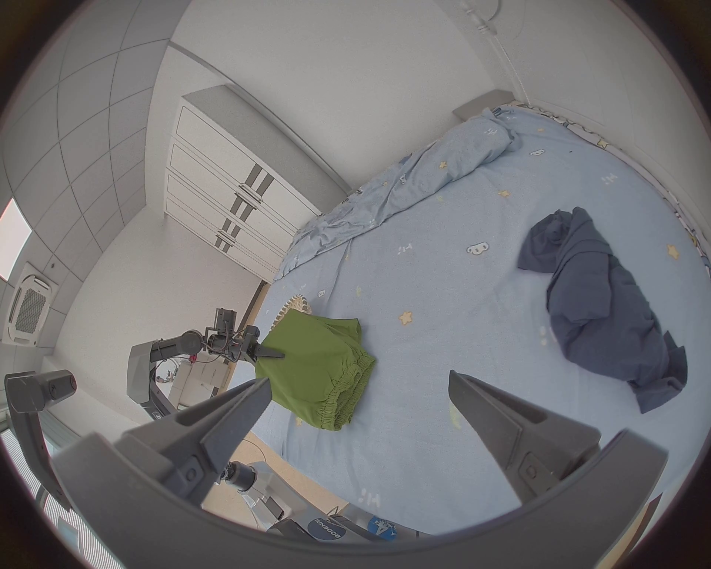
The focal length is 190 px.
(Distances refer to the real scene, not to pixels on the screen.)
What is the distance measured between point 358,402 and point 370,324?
0.202 m

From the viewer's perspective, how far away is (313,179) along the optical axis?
1525mm

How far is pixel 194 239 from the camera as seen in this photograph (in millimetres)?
2899

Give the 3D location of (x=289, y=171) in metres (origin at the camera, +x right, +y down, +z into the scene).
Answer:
(-0.522, -0.896, 1.338)

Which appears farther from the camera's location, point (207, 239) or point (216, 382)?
point (216, 382)

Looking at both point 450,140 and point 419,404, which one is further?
point 450,140

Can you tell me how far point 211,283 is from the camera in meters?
2.988

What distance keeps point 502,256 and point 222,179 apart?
1940 millimetres

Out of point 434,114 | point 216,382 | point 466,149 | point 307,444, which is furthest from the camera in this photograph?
point 216,382

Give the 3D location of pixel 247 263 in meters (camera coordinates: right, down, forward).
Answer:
(-1.420, -0.280, 2.340)

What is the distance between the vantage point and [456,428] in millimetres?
244

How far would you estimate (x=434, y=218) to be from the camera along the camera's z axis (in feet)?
1.851

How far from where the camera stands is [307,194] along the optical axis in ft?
4.677

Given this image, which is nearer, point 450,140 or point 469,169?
point 469,169

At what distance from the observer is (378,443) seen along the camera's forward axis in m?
0.310

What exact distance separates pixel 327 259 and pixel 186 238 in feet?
11.750

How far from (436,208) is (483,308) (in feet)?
1.310

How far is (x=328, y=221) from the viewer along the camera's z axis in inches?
42.04

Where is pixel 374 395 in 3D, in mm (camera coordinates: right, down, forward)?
(43, 241, 383)

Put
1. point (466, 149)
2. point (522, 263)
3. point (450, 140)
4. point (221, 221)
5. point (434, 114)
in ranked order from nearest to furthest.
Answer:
point (522, 263), point (466, 149), point (450, 140), point (434, 114), point (221, 221)

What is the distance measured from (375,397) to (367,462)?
0.138m

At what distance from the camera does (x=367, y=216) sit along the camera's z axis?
0.820 metres

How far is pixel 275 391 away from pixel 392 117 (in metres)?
1.783
